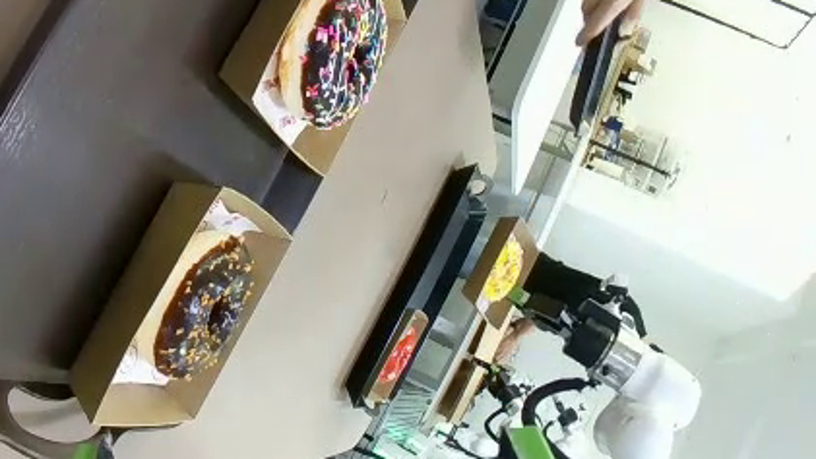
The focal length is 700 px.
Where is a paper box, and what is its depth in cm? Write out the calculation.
Pixel: (142, 403)
Opposite edges: (116, 426), (241, 196)
Span in the image = sqrt((241 - 116)^2 + (426 - 196)^2) = 262 px
Actual span ≈ 15.0 cm
Depth = focal length * actual span / span in the image = 700 * 15.0 / 262 = 40.1 cm
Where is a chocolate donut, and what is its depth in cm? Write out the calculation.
Pixel: (206, 306)
Opposite edges: (168, 374), (243, 241)
Span in the image = sqrt((243 - 168)^2 + (374 - 241)^2) = 153 px
Actual span ≈ 9.2 cm
Depth = focal length * actual span / span in the image = 700 * 9.2 / 153 = 42.1 cm
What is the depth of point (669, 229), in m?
4.700
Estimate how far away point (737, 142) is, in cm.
471.8
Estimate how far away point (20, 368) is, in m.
0.323
